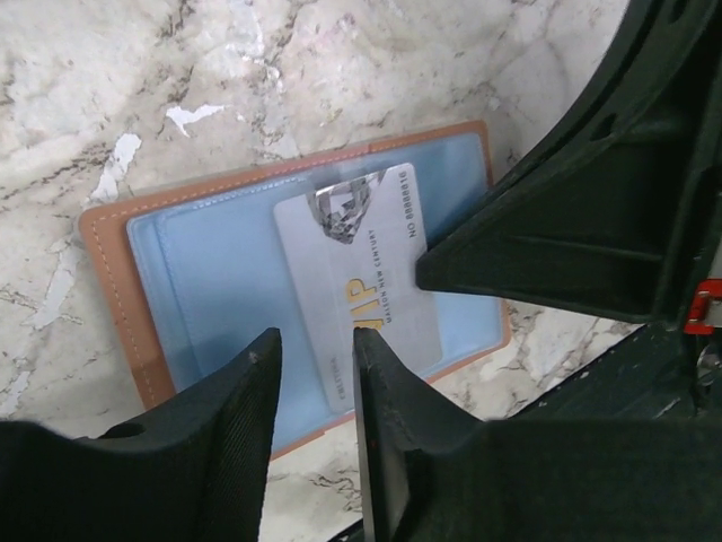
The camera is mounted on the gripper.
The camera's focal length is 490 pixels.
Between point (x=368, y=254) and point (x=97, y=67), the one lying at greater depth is point (x=368, y=254).
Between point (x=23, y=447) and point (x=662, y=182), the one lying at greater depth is point (x=662, y=182).
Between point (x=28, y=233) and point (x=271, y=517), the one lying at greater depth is point (x=271, y=517).
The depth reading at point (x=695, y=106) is 13.6 cm.
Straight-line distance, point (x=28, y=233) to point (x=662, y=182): 18.8 cm.
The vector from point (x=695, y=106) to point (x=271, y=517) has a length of 19.6 cm.
